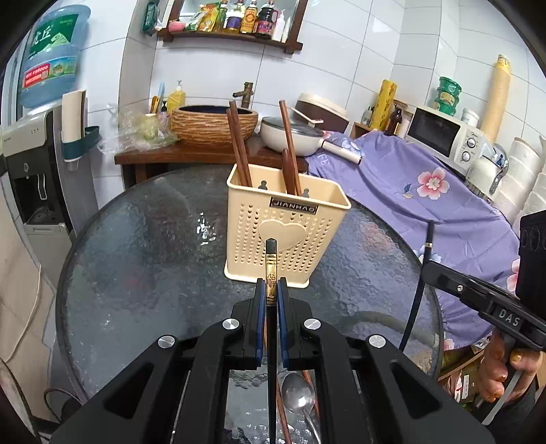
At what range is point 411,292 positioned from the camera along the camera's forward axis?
353 millimetres

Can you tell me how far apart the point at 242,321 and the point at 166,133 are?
843 mm

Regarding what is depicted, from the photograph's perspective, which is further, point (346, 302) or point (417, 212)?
point (417, 212)

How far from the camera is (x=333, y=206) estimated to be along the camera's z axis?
0.740 ft

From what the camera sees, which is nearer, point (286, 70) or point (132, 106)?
point (132, 106)

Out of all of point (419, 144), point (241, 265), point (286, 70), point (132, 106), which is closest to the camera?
point (241, 265)

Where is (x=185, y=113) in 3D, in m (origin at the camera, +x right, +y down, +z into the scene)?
(-0.326, -0.434, 0.646)

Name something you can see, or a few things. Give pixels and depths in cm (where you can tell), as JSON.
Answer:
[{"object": "gold band", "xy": [271, 273]}, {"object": "purple-covered counter", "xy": [426, 191], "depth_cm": 71.8}, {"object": "woven basin", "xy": [212, 124], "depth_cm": 67.4}, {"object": "metal spoon", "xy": [297, 396], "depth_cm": 18.5}, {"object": "cream perforated utensil holder", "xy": [286, 235], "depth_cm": 25.3}, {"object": "round glass table", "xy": [143, 259]}]

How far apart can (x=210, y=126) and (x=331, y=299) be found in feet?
2.260

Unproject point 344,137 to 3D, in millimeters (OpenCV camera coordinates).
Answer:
(366, -469, 945)

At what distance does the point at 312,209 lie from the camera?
0.230 metres

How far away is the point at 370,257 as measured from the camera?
420 millimetres

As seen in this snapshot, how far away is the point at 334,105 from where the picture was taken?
0.940m

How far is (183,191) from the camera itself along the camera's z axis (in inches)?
18.91

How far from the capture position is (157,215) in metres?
0.389

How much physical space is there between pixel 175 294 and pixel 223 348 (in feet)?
0.778

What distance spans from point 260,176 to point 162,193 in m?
0.306

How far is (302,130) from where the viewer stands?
76.4cm
